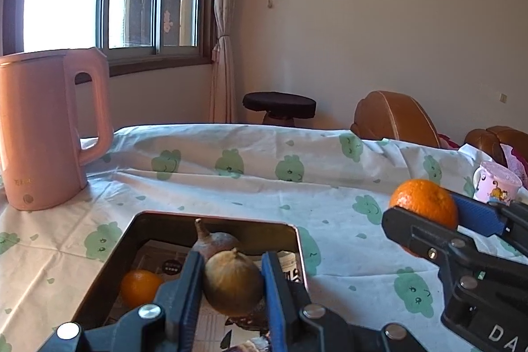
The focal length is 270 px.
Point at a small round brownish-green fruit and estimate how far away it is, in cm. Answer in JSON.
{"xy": [234, 287], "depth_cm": 10.1}
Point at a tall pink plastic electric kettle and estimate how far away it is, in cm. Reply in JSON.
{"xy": [41, 155], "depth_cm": 29.2}
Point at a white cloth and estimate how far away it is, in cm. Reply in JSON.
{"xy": [11, 297], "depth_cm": 17.8}
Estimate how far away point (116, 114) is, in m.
1.340
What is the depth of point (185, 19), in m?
1.930
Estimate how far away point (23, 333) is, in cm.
15.1
